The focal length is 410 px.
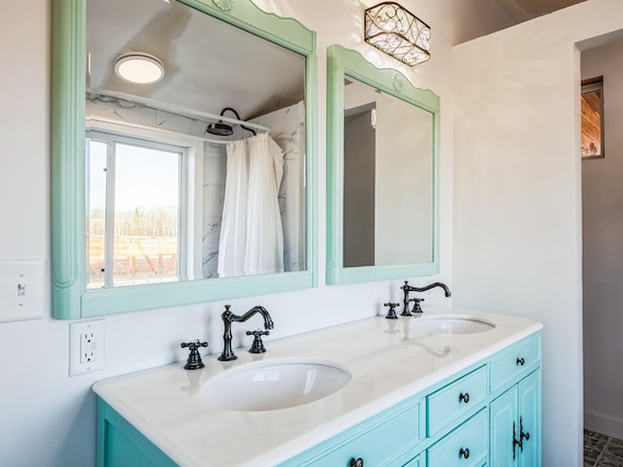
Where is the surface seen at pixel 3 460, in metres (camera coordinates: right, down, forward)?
(-0.66, 0.49, 0.89)

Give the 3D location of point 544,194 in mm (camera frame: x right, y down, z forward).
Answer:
(1089, -184, 1927)

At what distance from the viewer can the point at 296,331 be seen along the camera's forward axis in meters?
1.48

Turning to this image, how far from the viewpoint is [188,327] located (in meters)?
1.19

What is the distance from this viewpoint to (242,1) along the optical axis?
50.3 inches

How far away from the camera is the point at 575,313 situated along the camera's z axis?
183cm

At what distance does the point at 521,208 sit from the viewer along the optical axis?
6.55 feet

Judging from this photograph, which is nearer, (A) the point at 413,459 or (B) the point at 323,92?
(A) the point at 413,459

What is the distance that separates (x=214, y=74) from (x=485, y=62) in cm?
153

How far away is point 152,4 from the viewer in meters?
1.12

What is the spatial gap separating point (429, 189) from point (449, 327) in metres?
0.68

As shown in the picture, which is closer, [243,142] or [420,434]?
[420,434]

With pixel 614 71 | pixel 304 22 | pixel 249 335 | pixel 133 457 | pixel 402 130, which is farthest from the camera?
pixel 614 71

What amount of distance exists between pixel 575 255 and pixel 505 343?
0.69m

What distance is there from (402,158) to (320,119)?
1.87 feet

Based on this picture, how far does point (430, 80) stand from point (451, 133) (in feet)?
1.03

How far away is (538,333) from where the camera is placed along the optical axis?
1753 mm

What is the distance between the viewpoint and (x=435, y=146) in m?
2.11

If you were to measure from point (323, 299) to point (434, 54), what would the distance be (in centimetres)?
145

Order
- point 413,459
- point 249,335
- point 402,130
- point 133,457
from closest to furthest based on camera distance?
point 133,457, point 413,459, point 249,335, point 402,130

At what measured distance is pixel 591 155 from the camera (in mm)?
2599

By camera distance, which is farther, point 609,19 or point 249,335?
point 609,19

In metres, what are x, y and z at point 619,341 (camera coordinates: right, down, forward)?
(1.87, 0.66, 2.51)
